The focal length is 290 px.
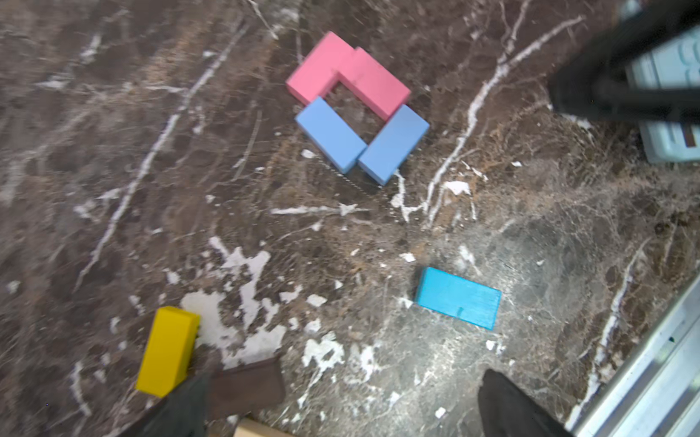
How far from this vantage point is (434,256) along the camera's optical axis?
244 millimetres

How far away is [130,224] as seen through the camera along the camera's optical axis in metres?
0.25

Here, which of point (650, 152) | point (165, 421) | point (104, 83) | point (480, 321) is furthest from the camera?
point (104, 83)

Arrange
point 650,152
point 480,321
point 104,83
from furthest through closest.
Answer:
point 104,83, point 650,152, point 480,321

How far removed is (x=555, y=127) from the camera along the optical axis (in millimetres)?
258

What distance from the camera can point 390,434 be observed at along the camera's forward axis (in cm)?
22.5

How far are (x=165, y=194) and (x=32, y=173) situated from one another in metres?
0.13

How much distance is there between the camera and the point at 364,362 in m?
0.23

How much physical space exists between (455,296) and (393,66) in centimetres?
19.9

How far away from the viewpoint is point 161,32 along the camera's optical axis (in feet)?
0.92

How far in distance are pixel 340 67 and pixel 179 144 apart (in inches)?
6.33

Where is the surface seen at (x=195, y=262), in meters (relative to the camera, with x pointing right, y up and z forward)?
(-0.136, -0.036, 0.247)

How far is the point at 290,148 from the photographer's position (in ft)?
0.85

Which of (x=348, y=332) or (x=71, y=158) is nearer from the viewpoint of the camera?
(x=348, y=332)

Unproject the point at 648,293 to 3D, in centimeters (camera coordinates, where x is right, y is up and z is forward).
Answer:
(24.3, -5.8, 23.7)

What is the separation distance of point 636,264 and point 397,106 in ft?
0.76

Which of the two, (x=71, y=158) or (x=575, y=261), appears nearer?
(x=575, y=261)

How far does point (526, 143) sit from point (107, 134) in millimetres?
384

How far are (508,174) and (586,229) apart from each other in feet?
0.25

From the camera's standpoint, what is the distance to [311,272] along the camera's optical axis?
0.24 m

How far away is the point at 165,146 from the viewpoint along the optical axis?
0.864 ft

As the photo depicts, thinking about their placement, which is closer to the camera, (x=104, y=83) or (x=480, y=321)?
(x=480, y=321)

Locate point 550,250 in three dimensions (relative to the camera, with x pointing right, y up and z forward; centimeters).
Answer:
(16.8, -2.6, 24.3)
